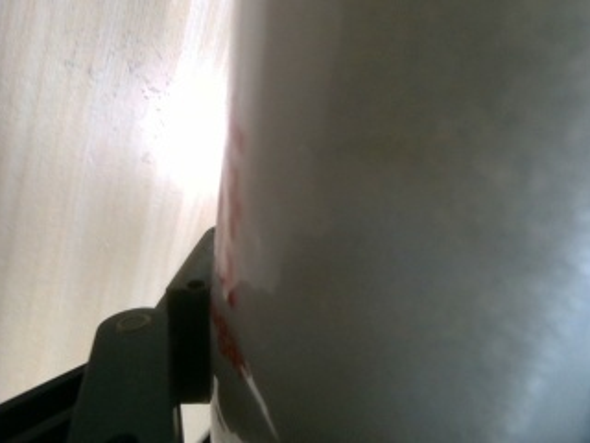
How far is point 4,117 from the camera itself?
13.7 centimetres

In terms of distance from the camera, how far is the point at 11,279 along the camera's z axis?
15.7 centimetres

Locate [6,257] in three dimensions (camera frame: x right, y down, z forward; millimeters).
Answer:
(-108, 13, 153)

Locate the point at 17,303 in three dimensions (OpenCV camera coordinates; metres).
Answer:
(-0.110, 0.033, 0.162)

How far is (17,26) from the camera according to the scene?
0.433ft

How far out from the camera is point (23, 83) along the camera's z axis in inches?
5.46

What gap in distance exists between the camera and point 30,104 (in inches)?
5.60

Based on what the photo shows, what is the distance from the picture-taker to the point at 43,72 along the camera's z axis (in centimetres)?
14.2

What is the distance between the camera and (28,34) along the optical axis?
0.443 feet

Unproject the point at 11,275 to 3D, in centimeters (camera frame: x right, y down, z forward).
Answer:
(-10.8, 2.1, 15.7)

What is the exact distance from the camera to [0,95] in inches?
5.29

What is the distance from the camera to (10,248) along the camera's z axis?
0.153 m
